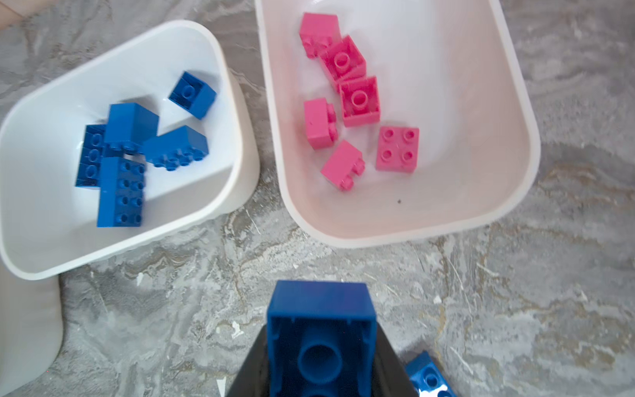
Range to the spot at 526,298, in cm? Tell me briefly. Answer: The z-distance from the camera to the spot at 526,298 is 20 centimetres.
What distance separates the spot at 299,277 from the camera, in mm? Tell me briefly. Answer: Looking through the camera, the spot at 299,277 is about 239 millimetres away.
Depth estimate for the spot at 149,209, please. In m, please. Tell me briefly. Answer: Along the camera's viewing axis, the spot at 149,209 is 0.27 metres out.
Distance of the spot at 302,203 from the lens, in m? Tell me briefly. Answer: The estimated depth of the spot at 302,203 from the camera is 0.19 metres.
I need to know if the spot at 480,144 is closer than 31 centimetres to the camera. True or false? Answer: true
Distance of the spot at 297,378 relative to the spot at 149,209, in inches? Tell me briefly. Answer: The Euclidean distance from the spot at 149,209 to the spot at 297,378 measures 10 inches.
